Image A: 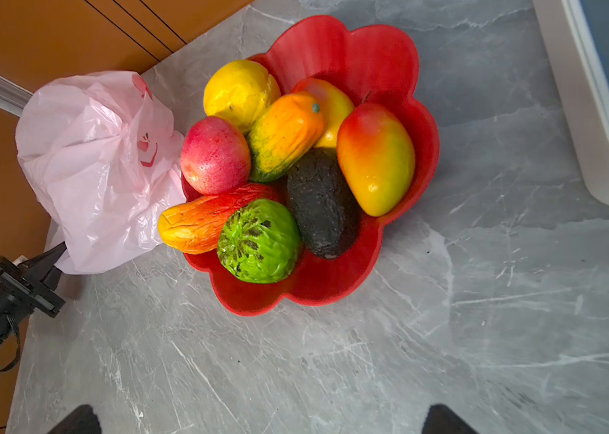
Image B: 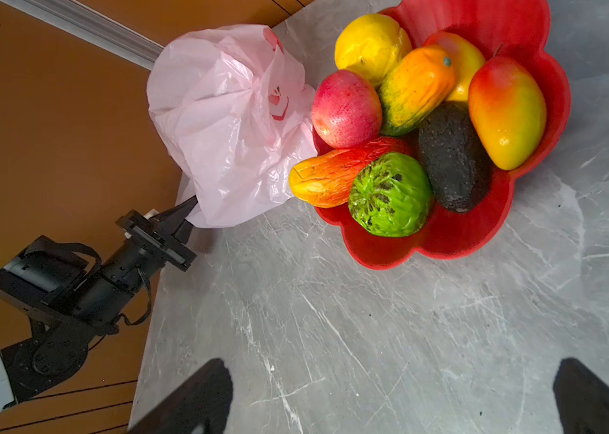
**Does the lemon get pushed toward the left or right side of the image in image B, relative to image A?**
right

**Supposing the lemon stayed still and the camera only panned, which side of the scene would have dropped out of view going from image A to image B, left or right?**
right

